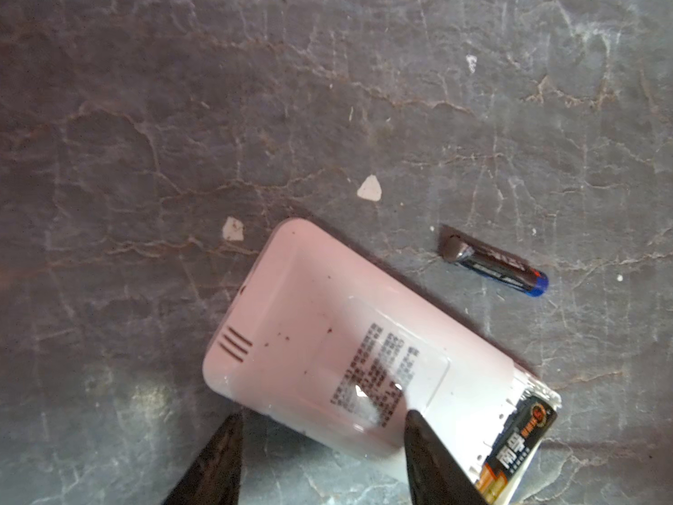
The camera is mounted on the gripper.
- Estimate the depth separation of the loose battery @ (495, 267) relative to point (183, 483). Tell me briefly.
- 4.7 cm more distance.
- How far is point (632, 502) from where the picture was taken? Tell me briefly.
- Roughly 15.6 cm.
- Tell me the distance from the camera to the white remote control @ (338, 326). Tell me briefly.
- About 9.1 cm.
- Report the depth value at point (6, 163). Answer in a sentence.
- It's 7.8 cm away.
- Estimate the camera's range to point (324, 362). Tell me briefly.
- Estimated at 9.0 cm.
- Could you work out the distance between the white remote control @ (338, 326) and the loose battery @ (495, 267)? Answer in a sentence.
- The distance is about 6.3 cm.
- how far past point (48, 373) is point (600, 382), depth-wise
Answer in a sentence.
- My estimate is 6.1 cm.
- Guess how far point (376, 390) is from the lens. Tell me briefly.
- 9.4 cm.
